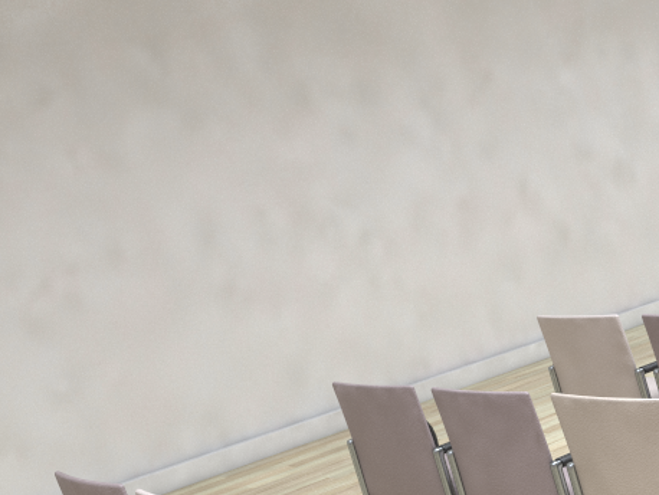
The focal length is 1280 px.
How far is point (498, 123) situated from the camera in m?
9.48

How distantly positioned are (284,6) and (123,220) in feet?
6.21

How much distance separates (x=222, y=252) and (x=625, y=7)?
4543 millimetres

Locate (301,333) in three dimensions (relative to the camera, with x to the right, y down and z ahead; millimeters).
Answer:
(-183, 542, 8207)

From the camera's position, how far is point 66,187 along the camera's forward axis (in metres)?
7.18

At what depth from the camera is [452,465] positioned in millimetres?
4655

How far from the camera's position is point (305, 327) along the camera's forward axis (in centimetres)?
822

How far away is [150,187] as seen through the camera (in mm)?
7538

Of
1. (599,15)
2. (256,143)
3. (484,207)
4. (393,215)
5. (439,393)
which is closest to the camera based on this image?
(439,393)

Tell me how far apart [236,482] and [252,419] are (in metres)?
0.60

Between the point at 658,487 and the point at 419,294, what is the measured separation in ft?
16.1

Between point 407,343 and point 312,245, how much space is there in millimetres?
1031

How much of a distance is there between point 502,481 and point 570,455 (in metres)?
0.27

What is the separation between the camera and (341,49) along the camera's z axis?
8552 millimetres

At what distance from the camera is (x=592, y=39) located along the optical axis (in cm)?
1023

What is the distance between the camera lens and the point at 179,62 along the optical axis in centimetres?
771

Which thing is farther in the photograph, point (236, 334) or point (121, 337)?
point (236, 334)

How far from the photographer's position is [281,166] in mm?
8172

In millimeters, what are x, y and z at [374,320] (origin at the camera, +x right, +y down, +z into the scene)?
(296, 479, 8607)

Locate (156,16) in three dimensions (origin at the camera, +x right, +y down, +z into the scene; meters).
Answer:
(-1.05, -1.40, 7.62)

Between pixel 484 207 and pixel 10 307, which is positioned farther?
pixel 484 207

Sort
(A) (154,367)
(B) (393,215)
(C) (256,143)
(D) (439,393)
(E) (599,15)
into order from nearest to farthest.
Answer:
(D) (439,393)
(A) (154,367)
(C) (256,143)
(B) (393,215)
(E) (599,15)

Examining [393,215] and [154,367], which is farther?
[393,215]
